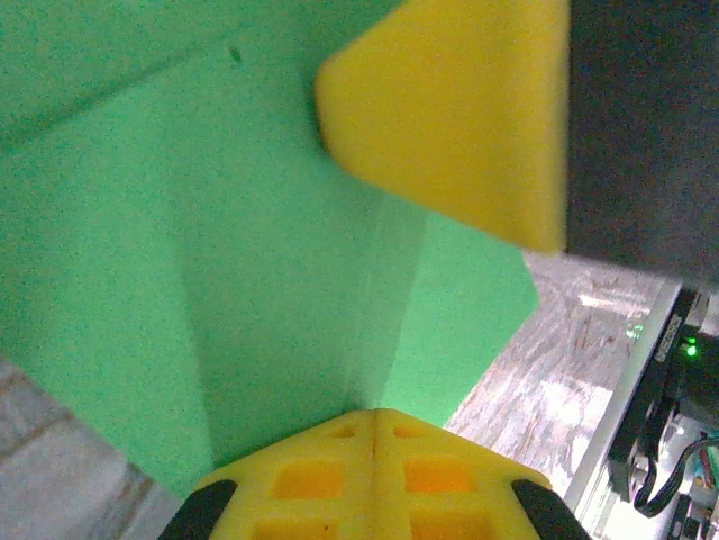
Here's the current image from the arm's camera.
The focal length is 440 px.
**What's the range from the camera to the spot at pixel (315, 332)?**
roughly 0.080 m

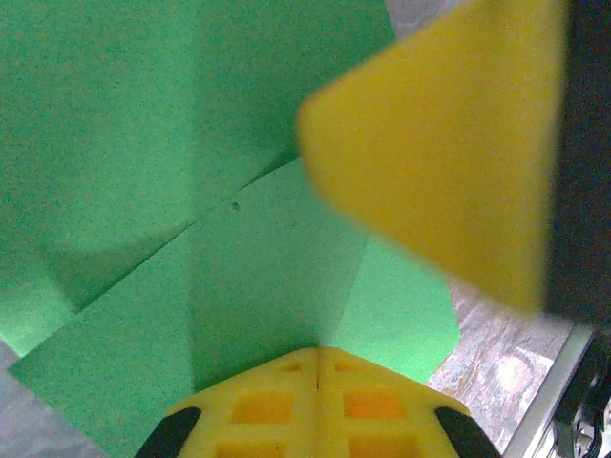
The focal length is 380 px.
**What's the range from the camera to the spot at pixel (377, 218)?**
roughly 0.053 m

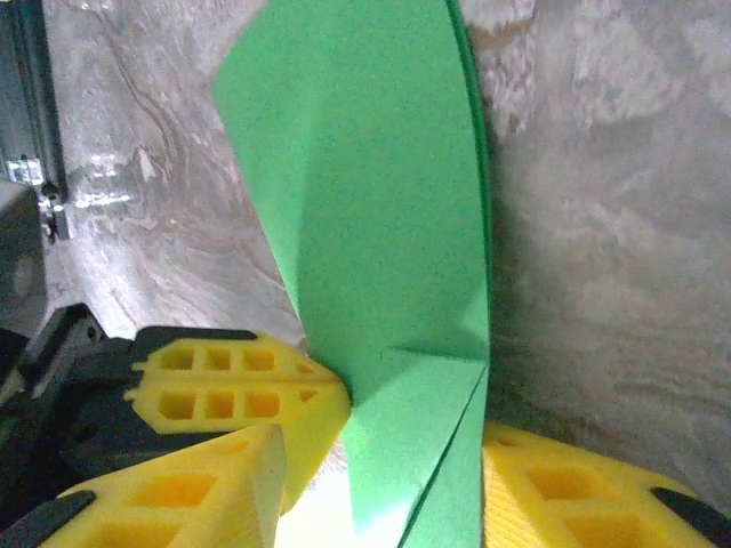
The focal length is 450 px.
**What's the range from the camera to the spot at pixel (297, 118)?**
roughly 0.126 m

